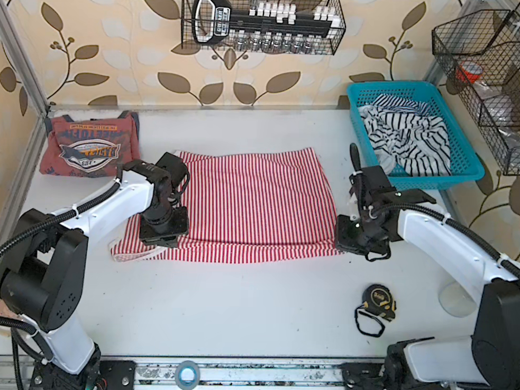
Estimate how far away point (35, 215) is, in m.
0.489
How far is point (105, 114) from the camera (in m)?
1.221
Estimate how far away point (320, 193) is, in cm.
103.0
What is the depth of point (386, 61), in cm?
113.9
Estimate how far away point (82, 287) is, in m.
0.515
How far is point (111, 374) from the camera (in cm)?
75.8
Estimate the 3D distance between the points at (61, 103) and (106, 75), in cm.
20.4
